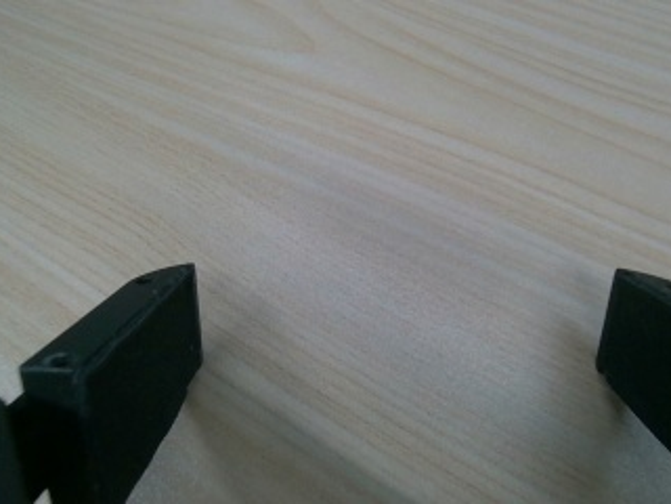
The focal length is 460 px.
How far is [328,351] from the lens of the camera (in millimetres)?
102

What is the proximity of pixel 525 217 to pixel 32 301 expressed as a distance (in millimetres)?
122

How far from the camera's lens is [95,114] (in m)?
0.137

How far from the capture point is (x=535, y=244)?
0.368 feet

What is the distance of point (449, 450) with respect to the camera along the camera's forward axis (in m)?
0.091

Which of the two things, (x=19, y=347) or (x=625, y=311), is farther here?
(x=19, y=347)

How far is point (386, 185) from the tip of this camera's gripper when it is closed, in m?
0.026

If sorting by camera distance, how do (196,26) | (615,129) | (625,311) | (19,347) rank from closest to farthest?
(625,311) → (19,347) → (615,129) → (196,26)

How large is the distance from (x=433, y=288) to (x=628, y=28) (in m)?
0.121

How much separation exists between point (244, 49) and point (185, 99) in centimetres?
2.7

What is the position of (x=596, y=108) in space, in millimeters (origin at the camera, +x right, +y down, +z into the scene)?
(78, -43, 133)

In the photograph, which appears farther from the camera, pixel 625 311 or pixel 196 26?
pixel 196 26

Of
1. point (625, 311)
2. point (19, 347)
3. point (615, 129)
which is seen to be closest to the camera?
point (625, 311)

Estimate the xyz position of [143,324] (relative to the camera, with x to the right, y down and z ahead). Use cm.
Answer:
(-2.7, 1.0, 6.5)

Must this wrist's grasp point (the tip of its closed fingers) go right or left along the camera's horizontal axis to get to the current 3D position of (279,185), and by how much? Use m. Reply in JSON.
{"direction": "left", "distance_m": 0.028}

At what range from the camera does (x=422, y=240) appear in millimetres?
114

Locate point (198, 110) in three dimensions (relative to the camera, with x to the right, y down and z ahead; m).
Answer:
(-0.040, -0.042, 0.136)

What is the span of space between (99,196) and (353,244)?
69mm

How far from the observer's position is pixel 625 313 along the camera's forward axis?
0.078 meters

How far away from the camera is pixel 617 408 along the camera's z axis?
9.4 cm

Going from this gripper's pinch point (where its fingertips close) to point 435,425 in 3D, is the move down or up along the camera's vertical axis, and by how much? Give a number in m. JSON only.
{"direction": "down", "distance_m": 0.029}

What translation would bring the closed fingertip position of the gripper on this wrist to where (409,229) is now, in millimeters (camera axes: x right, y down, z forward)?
(6, -12, 3)

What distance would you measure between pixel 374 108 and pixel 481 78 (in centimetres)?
3.6

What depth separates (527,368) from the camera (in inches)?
3.87

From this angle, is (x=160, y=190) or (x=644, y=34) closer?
(x=160, y=190)

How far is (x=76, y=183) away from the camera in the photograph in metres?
0.125

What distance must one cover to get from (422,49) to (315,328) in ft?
0.325
